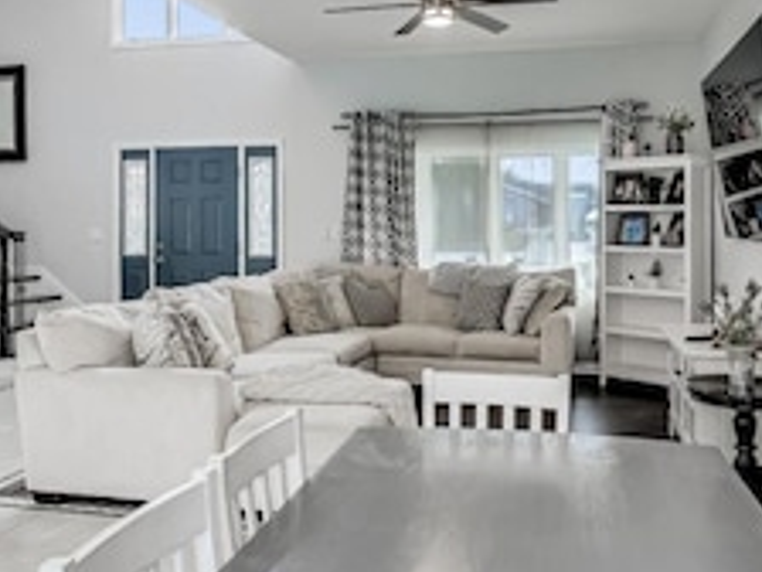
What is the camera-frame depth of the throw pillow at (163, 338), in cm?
409.0
